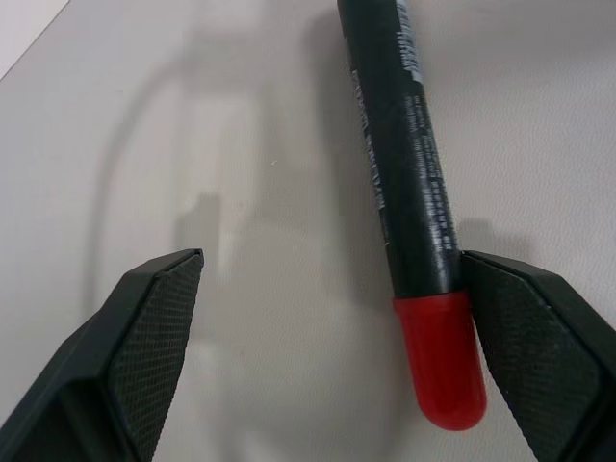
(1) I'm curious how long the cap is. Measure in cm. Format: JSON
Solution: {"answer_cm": 3.2}
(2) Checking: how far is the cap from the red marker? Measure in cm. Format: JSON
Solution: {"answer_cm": 4.1}
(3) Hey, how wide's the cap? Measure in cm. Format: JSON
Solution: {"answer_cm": 1.7}
